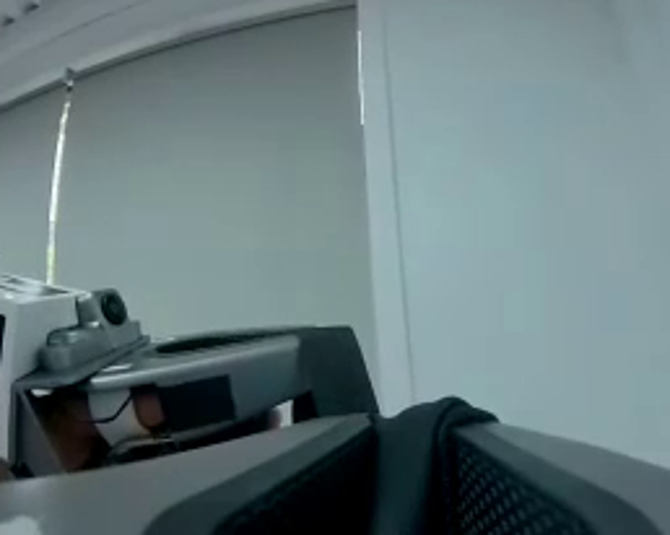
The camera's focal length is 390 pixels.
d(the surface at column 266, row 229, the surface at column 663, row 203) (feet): 5.3
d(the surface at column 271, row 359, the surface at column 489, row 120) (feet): 4.6
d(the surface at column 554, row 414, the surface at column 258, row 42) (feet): 6.9
